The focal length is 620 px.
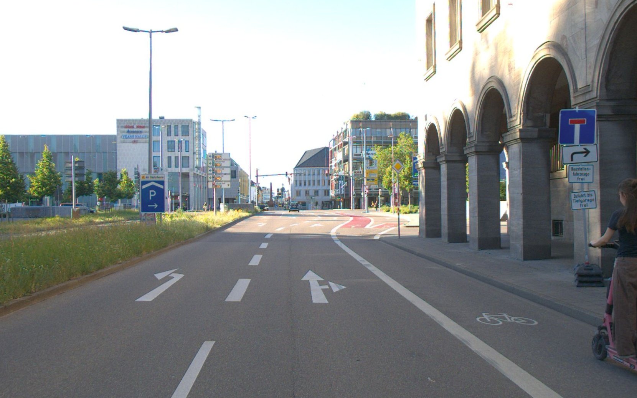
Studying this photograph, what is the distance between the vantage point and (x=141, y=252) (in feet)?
54.3

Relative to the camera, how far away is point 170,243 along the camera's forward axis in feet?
66.0

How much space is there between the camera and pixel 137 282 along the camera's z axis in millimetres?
11784

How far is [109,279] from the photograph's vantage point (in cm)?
1226

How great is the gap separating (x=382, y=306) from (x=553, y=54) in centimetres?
744

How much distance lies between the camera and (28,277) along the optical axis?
9.04 metres

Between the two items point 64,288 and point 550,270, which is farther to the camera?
point 550,270

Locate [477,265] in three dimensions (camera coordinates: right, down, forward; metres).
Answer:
(3.71, 1.49, 14.51)

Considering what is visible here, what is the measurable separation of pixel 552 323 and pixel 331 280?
5.19 m

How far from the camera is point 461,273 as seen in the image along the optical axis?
46.9 feet

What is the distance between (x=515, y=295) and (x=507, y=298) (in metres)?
0.32

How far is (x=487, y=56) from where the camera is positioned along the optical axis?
18.0 metres

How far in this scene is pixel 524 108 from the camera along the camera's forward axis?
15.3 m

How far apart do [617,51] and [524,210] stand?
4.99m

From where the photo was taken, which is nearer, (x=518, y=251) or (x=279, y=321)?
(x=279, y=321)

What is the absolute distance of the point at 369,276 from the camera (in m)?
13.5

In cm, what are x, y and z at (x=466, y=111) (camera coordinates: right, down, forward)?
(475, -269, 2001)

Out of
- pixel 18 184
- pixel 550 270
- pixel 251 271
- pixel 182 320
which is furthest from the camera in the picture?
pixel 18 184

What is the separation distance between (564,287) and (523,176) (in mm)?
5285

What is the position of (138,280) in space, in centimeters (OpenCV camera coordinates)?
(-356, 154, 1216)

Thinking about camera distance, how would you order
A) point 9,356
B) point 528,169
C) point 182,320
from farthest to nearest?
point 528,169
point 182,320
point 9,356

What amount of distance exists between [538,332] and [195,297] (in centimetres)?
537

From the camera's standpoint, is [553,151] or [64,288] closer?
[64,288]
